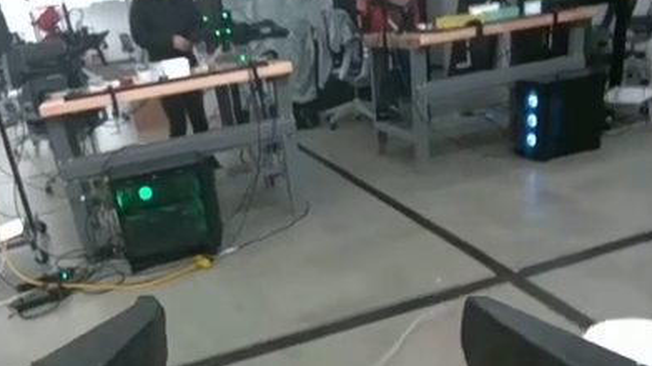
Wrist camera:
depth at the point at (617, 228): 2.4 m
measured depth of the point at (624, 110): 3.8 m
the point at (396, 32) depth estimate: 3.4 m
closer to camera (the point at (481, 128) vs the point at (39, 235)): the point at (39, 235)
the point at (248, 30) or the point at (373, 157) nearer camera: the point at (248, 30)
3D distance between the point at (39, 235) and the point at (248, 30): 1.7 m
